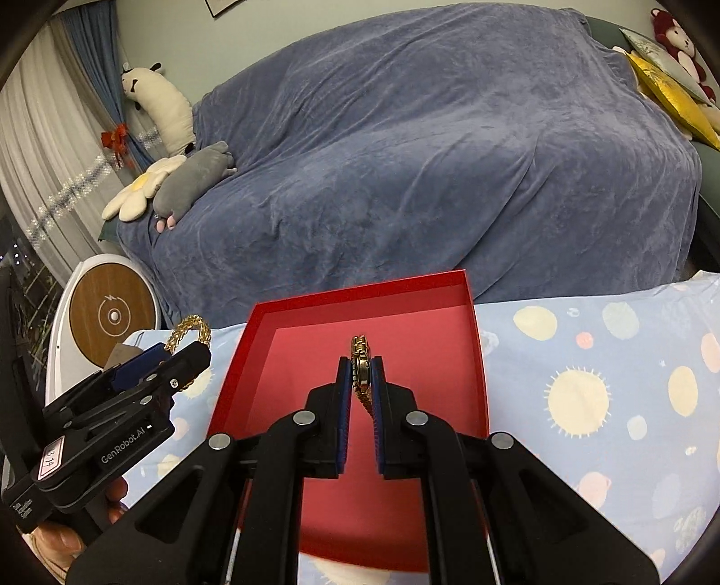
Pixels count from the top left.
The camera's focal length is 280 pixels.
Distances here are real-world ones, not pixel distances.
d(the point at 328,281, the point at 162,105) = 158.8 cm
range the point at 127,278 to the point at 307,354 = 111.2 cm
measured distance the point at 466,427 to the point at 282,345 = 22.6 cm
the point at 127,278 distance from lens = 87.4 cm
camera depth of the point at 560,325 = 21.9 cm
